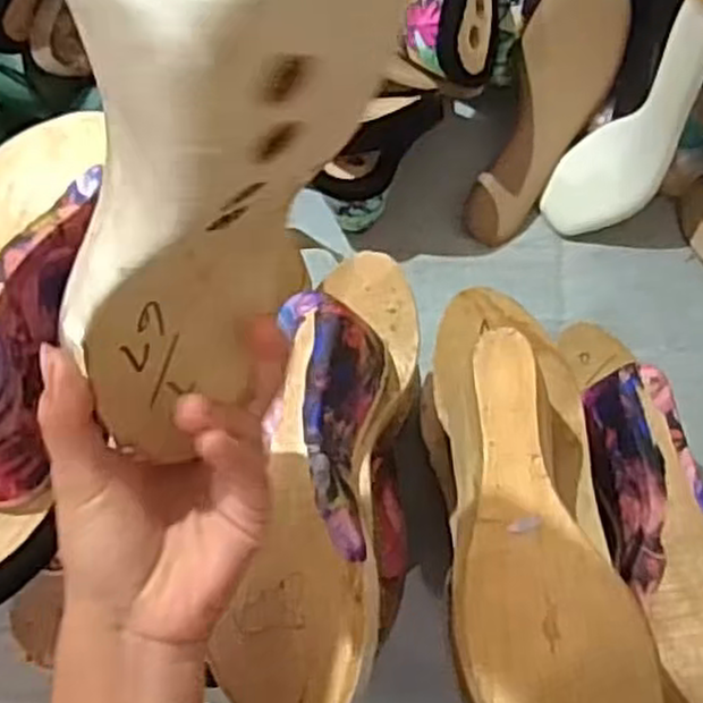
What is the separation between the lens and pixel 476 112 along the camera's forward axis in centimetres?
78.6

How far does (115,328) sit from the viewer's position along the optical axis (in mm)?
293

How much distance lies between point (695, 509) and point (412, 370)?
186 mm

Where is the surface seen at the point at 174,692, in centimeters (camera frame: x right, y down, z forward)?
(-6.3, 12.2, 32.5)

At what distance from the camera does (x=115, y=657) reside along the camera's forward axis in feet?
1.058

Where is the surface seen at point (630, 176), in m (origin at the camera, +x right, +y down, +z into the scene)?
(0.225, -0.141, 0.662)

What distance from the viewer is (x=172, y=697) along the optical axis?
32.5 cm

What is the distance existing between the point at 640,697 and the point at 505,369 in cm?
15.9

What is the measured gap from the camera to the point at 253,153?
213 mm

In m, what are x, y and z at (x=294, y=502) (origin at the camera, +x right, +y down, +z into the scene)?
(-0.025, 0.069, 0.408)

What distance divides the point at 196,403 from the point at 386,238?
47.1 centimetres

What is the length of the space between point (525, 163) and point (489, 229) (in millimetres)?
64

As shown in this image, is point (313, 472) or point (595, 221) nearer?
point (313, 472)

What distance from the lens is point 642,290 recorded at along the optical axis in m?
0.682

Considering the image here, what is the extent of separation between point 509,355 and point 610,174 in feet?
1.020

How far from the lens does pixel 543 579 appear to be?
0.383 metres

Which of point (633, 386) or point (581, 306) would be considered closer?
point (633, 386)

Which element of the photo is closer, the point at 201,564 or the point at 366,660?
the point at 201,564

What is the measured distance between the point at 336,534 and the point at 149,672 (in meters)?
0.103

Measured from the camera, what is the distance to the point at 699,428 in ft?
2.125

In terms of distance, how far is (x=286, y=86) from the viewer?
194mm

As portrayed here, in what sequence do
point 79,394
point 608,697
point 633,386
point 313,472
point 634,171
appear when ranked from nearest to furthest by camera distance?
point 79,394, point 608,697, point 313,472, point 633,386, point 634,171

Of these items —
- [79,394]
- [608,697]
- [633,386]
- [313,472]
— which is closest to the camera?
[79,394]
